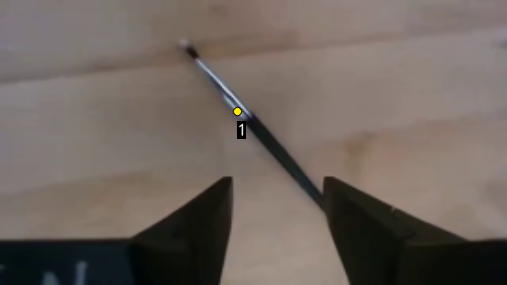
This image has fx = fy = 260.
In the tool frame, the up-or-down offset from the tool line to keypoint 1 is 2.8 centimetres up.
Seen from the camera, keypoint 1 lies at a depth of 12.3 centimetres.
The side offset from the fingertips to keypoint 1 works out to 1.9 centimetres to the left.
